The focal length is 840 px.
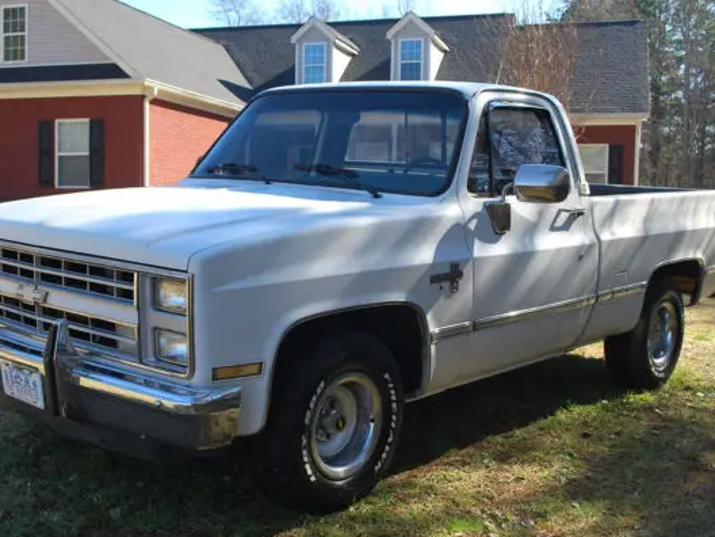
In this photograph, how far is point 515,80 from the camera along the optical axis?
16.4 m

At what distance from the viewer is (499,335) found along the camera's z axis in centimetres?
439

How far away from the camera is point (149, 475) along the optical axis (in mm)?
4114

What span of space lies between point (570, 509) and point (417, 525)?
79cm

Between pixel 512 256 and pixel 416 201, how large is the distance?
0.65m

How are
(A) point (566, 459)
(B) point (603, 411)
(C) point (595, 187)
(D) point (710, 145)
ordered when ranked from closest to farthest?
(A) point (566, 459), (B) point (603, 411), (C) point (595, 187), (D) point (710, 145)

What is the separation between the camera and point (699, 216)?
635 centimetres

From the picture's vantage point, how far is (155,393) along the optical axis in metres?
3.07

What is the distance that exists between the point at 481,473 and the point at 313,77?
63.3ft

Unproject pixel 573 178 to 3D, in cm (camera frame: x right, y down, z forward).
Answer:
(132, -55, 519)

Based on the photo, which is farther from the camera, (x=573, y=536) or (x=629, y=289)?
(x=629, y=289)

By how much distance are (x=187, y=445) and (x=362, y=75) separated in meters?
20.9

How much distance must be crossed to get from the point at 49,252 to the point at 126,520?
1.20 metres

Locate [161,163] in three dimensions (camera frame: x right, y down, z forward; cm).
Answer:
(-437, -235, 1863)

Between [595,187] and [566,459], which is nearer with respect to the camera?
[566,459]

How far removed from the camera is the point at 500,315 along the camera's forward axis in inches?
172

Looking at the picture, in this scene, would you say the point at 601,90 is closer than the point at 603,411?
No

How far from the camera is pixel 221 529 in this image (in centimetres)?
358

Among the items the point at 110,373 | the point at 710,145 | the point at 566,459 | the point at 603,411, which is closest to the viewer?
the point at 110,373

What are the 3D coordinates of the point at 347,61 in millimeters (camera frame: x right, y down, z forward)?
(-288, -5796, 23569)

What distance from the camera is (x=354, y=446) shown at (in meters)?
3.83

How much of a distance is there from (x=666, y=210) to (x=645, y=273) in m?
0.55

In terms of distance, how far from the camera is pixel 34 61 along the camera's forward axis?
1899 centimetres
